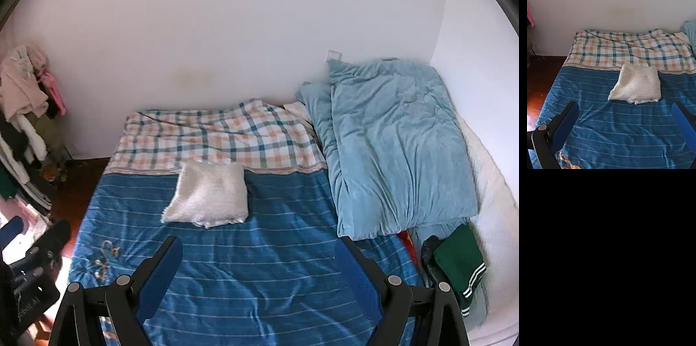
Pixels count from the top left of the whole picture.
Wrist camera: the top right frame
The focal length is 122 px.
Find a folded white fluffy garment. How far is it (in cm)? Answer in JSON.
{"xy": [637, 84], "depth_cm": 76.1}
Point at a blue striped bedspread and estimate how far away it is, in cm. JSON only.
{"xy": [624, 130], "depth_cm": 62.3}
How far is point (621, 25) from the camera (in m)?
1.215
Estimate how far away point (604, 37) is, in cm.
116.2
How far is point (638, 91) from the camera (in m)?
0.745
